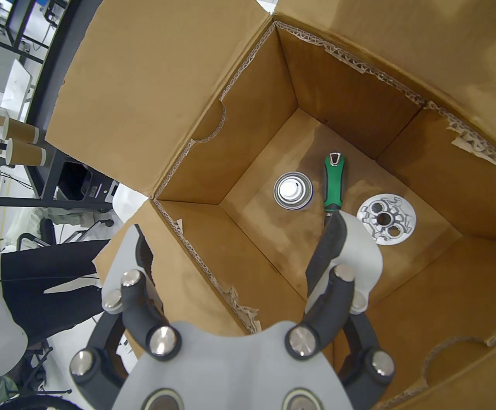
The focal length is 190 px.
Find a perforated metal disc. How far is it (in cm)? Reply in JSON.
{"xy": [386, 219], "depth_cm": 20.4}
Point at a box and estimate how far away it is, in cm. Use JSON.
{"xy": [248, 128], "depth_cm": 25.1}
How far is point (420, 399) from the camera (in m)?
0.120
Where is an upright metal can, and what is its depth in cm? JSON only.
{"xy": [293, 190], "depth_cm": 19.7}
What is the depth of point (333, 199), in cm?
25.8
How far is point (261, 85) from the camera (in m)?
0.206
